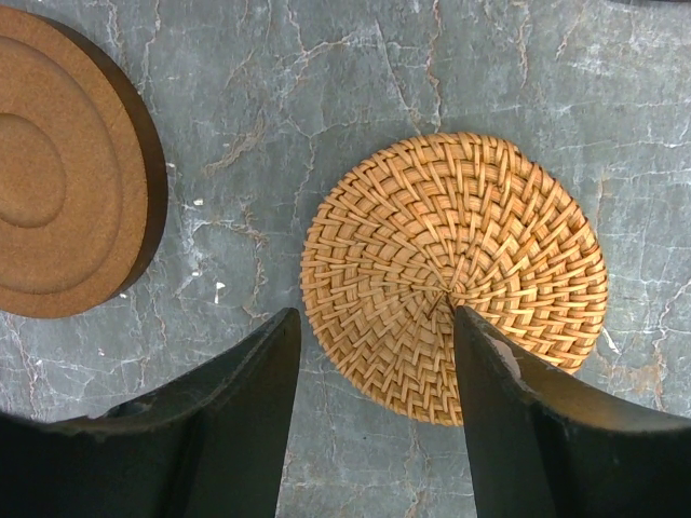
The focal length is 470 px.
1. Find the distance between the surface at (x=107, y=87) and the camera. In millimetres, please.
approximately 155 mm
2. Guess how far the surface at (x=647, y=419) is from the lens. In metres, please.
approximately 0.062 m
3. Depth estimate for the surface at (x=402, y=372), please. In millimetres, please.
approximately 162 mm
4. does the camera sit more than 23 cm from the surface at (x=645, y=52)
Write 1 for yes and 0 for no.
0
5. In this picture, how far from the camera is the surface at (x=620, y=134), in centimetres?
approximately 12.9 cm
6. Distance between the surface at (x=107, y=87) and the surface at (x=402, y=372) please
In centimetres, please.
approximately 13.5 cm
